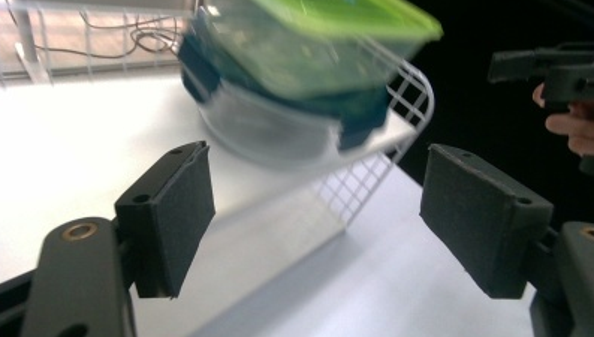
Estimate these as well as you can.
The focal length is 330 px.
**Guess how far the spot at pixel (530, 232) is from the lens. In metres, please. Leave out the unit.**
0.074

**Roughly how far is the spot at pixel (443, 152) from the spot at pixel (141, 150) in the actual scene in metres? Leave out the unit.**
0.193

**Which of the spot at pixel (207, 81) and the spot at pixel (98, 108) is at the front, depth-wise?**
spot at pixel (207, 81)

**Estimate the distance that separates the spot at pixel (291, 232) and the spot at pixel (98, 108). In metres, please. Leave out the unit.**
0.287

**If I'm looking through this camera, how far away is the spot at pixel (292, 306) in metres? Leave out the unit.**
0.386

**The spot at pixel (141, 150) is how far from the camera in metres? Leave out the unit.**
0.219

